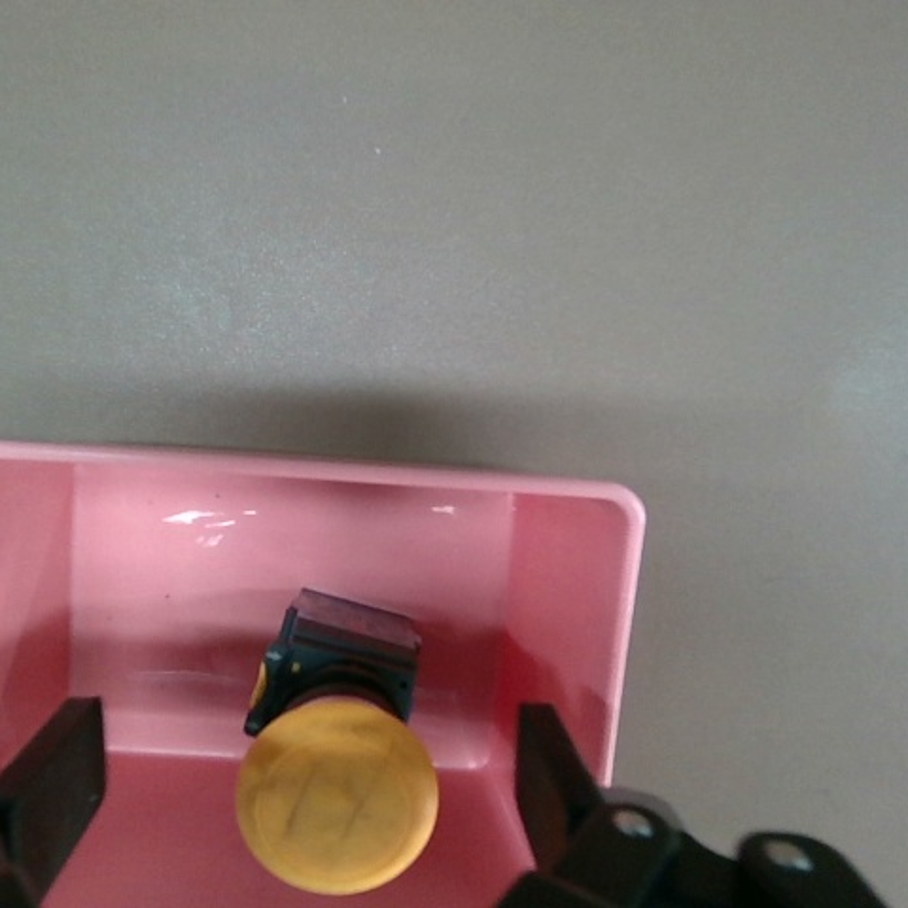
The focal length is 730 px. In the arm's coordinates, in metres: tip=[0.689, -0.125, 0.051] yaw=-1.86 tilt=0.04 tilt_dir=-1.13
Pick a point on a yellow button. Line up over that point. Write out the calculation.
Yellow button: at (333, 795)
Where the gripper would land: (317, 723)
Offset right in the picture ≈ 0.004 m
Offset up in the picture ≈ 0.000 m
Picture right, in the arm's axes = (cos(yaw), sin(yaw)) = (cos(-1.86), sin(-1.86)) = (-0.285, -0.958)
Picture up, in the arm's axes = (-sin(yaw), cos(yaw)) = (0.958, -0.285)
Move = offset right × picture right + offset up × picture up = 0.004 × (-0.285, -0.958) + 0.000 × (0.958, -0.285) = (-0.001, -0.004) m
Target = tip + move = (0.689, -0.125) + (-0.001, -0.004) = (0.688, -0.129) m
Length of the move = √((-0.001)² + (-0.004)²) = 0.004 m
Lined up to begin with (within 0.02 m)? 0.004 < 0.02, so yes
